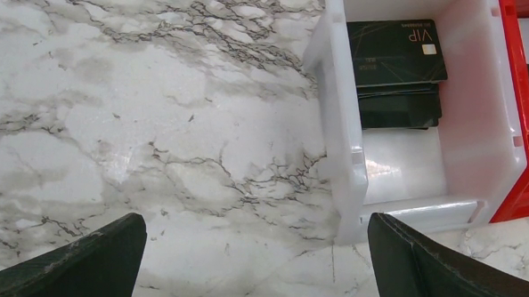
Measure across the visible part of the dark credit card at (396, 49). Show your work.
Real size ≈ 5.1 cm
Endpoints: (395, 21), (399, 84)
Size in the image = √((399 − 395)² + (84 − 21)²) = 63 px
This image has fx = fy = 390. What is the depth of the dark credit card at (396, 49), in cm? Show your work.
Distance = focal length × real size / size in the image = 390 × 5.1 / 63 = 31.6 cm
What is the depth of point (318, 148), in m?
0.309
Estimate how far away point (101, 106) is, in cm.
28.8
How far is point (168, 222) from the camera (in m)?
0.287
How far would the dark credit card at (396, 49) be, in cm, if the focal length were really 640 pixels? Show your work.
Distance = focal length × real size / size in the image = 640 × 5.1 / 63 = 51.8 cm
